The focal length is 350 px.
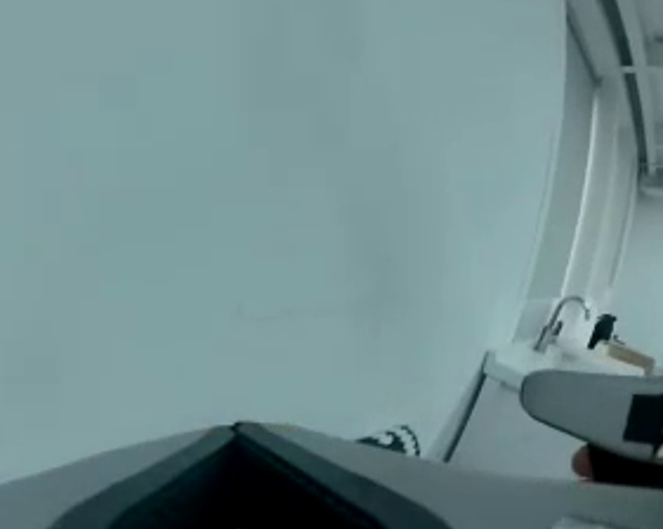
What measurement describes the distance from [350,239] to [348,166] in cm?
11.8

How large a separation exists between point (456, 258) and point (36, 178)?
82.7 cm

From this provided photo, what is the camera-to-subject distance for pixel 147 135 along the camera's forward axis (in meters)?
0.341

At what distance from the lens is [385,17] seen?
547mm

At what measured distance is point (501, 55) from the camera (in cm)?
84.1

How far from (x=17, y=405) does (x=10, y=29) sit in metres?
0.423

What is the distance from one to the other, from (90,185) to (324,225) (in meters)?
0.338

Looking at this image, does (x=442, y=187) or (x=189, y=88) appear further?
(x=442, y=187)

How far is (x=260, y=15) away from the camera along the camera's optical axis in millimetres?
398

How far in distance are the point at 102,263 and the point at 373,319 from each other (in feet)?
1.623

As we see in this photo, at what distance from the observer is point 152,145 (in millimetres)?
347

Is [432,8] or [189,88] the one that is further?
[432,8]

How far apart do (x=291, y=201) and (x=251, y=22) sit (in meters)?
0.245

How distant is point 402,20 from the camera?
1.884 feet

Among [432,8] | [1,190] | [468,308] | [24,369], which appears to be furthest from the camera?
[468,308]

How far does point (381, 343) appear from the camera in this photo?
727 millimetres

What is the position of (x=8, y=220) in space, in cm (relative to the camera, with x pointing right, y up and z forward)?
(-31.7, 4.5, 25.7)

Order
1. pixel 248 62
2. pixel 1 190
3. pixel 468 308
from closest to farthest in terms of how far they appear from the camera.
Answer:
pixel 1 190 < pixel 248 62 < pixel 468 308

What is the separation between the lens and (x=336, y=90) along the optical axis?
507 millimetres

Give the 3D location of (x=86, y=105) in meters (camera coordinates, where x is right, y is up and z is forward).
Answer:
(-0.243, 0.170, 0.287)

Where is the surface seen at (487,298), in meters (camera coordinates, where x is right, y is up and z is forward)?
(0.445, -0.096, 1.036)

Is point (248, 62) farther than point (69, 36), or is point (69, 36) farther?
point (248, 62)

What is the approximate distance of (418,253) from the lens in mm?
740
